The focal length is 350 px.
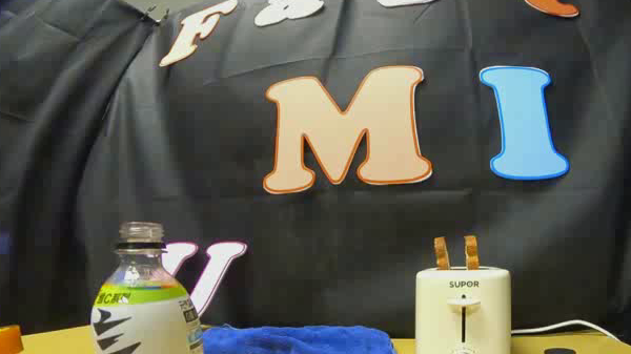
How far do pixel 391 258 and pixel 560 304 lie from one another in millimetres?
370

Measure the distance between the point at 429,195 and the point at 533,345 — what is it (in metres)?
0.399

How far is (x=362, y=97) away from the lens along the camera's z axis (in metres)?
0.791

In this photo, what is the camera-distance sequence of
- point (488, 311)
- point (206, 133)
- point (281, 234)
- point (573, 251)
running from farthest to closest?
point (206, 133) → point (281, 234) → point (573, 251) → point (488, 311)

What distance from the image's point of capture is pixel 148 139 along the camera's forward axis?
100.8 centimetres

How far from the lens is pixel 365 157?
29.54 inches

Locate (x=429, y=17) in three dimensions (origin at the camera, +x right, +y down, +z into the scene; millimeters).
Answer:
(257, -505, 780)

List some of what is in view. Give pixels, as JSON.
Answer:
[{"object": "water bottle", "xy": [149, 348]}]

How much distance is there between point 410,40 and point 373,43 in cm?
9.5

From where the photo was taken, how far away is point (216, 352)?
45.4 cm

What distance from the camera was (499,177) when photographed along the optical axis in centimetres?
60.7

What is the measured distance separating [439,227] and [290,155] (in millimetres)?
385

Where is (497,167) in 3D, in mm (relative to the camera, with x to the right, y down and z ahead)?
(360, -36, 611)

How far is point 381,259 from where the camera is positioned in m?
0.677

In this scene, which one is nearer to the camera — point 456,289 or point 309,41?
point 456,289

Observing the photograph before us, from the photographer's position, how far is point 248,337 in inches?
19.87

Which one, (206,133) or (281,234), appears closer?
(281,234)

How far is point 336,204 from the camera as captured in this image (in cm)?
74.7
